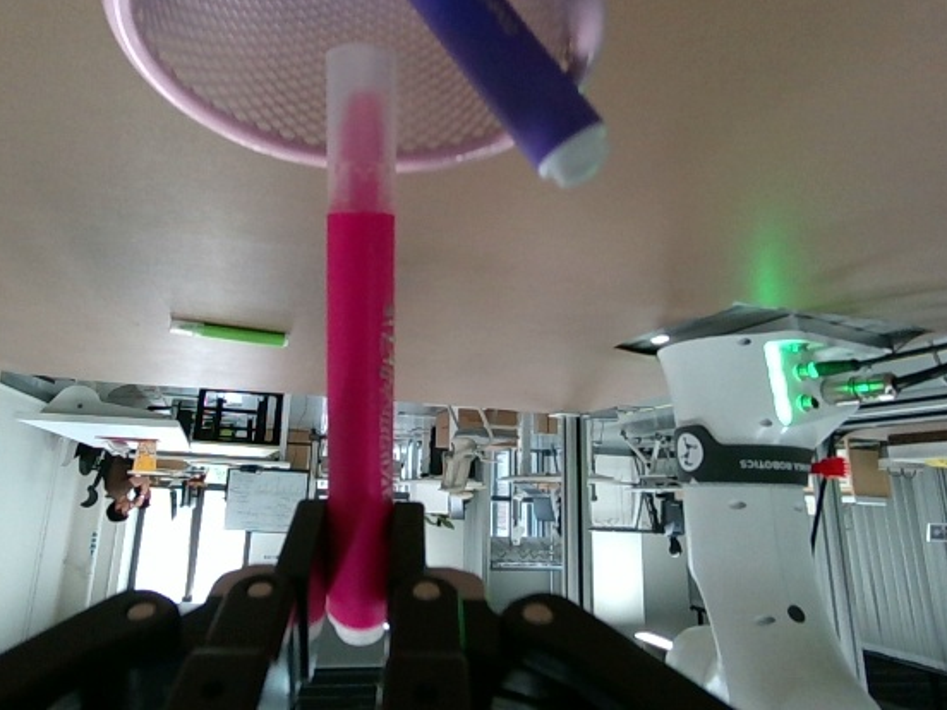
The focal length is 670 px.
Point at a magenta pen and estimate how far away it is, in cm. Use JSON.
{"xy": [359, 342], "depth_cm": 13.7}
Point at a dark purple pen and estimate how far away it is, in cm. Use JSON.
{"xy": [453, 16], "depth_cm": 11.9}
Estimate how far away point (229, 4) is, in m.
0.141
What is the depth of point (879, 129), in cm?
30.6
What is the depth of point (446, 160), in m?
0.165
